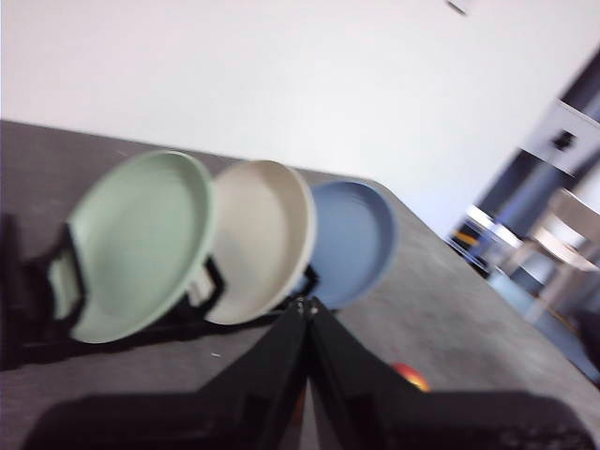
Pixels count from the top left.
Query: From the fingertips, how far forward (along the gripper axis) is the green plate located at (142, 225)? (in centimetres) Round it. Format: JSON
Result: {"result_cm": 30}
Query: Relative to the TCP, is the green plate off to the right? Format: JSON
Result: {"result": false}
